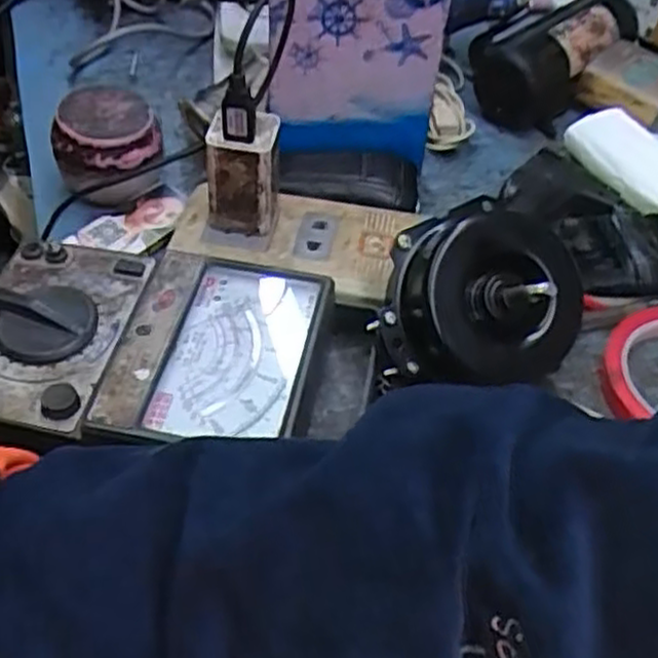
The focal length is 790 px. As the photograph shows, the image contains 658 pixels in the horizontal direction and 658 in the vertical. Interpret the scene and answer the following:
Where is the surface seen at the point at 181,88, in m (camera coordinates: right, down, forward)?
(-0.112, -0.182, 0.599)

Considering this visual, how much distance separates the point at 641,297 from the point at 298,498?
30.9 centimetres

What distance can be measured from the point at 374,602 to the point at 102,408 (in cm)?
18.4

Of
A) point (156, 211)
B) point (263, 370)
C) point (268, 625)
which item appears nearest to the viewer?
point (268, 625)

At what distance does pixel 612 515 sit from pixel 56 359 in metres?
0.262

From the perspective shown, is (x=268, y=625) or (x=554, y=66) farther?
(x=554, y=66)

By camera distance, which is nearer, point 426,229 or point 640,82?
point 426,229

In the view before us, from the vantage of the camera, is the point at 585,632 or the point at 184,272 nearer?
the point at 585,632

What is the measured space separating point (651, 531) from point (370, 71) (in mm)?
344

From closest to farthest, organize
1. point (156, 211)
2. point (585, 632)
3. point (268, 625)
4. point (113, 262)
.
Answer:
point (585, 632), point (268, 625), point (113, 262), point (156, 211)

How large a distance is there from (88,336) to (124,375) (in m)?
0.034

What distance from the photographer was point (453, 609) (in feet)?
0.616

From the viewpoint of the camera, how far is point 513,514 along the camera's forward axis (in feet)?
0.616

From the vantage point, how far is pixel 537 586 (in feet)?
0.581

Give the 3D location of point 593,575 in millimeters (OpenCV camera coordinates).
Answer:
(58, 54, 175)

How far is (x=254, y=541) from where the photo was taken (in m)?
0.204

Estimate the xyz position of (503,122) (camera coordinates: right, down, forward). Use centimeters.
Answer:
(12.9, -15.3, 58.3)

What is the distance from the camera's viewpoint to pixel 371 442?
0.213 metres

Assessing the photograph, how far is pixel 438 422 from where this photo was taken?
211 millimetres

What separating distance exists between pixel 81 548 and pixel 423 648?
0.105m

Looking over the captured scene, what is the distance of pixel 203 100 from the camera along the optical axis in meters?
0.505

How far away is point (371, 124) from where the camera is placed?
18.93 inches

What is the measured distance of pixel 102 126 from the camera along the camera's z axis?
0.463 metres
